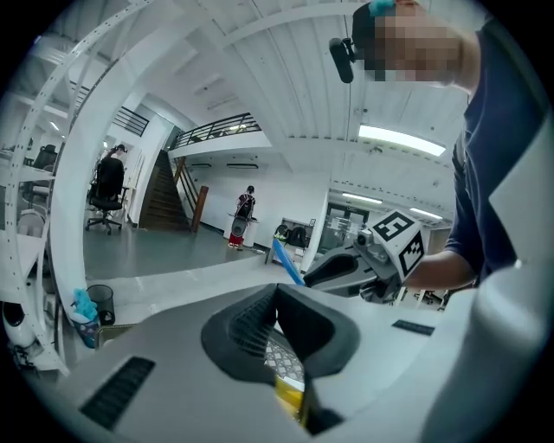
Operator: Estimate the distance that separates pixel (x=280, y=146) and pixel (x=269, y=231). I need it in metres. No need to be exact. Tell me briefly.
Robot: I get 2.2 m.
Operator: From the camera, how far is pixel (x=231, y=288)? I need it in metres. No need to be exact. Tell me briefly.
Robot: That's 1.7 m.
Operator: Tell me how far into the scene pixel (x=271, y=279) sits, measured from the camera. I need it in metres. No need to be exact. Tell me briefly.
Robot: It's 2.4 m away.
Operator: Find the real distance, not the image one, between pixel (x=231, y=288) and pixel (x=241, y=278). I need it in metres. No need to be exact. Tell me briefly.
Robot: My estimate is 0.4 m.
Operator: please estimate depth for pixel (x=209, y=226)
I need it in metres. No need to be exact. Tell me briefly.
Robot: I'd say 4.4 m.
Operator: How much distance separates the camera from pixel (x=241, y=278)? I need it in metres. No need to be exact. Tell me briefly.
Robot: It's about 2.1 m away.
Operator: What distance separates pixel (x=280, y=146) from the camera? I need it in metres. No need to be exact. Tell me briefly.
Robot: Estimated at 2.4 m.
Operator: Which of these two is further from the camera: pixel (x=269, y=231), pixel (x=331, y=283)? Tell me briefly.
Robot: Farther: pixel (x=269, y=231)
